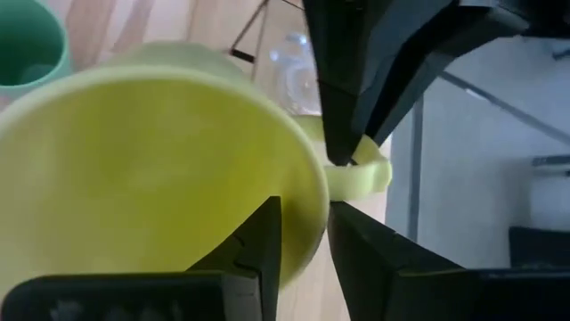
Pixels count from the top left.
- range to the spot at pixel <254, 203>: 12.9 centimetres
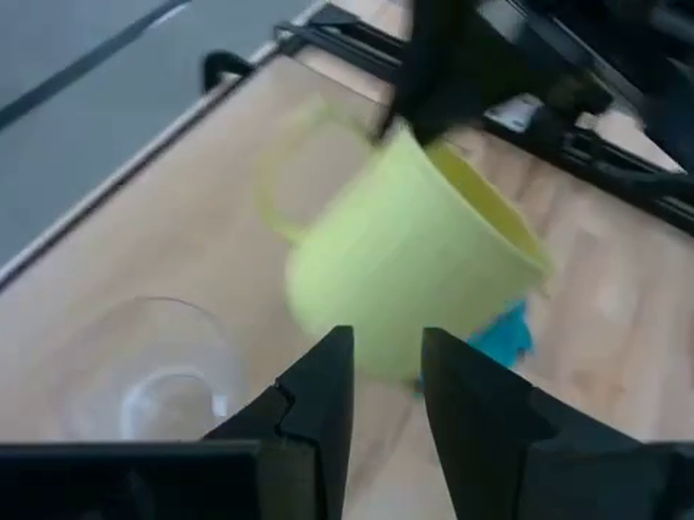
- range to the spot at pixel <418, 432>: 42.6 centimetres
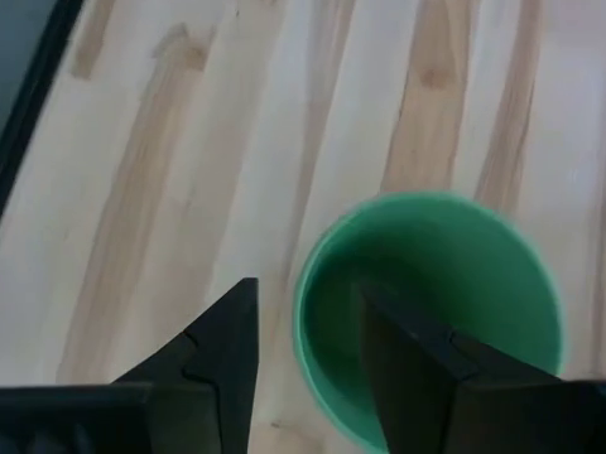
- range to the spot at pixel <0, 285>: 23.8 centimetres
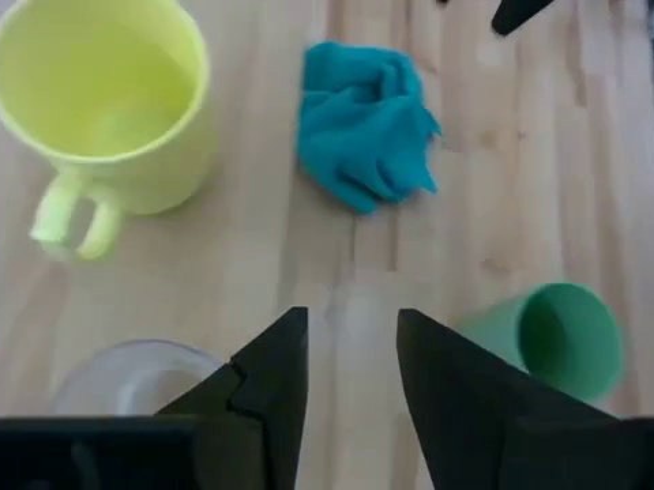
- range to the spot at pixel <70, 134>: 20.9 centimetres
